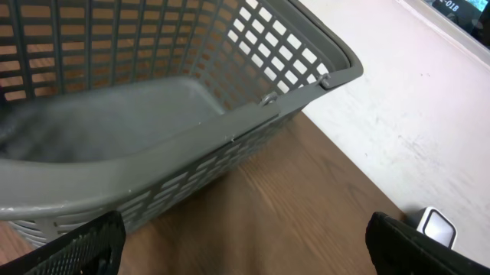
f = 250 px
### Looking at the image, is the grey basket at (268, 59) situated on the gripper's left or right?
right

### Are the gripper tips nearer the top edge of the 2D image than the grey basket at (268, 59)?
no

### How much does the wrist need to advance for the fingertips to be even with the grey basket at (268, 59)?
36.8 centimeters

